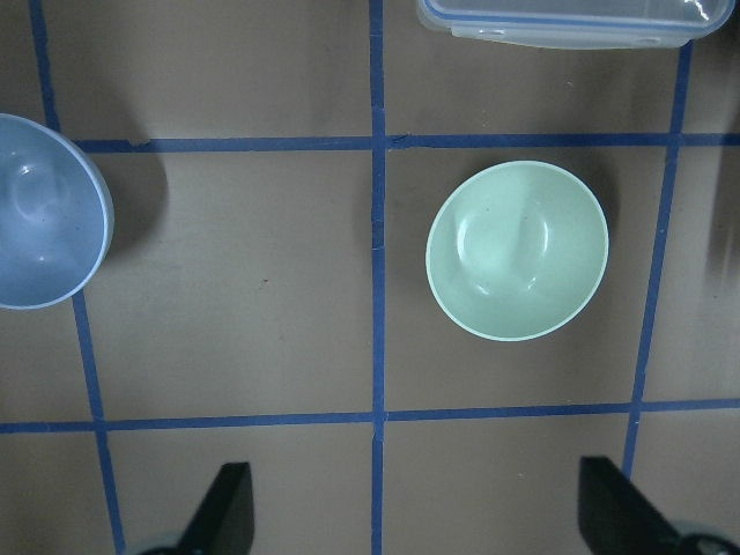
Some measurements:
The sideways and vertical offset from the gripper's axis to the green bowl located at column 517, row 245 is 10.7 centimetres to the right and 5.2 centimetres up.
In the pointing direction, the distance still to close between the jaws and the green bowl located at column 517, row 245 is 29.3 centimetres.
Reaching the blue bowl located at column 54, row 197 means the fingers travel 25.4 centimetres to the left, 9.1 centimetres up and 25.8 centimetres forward.
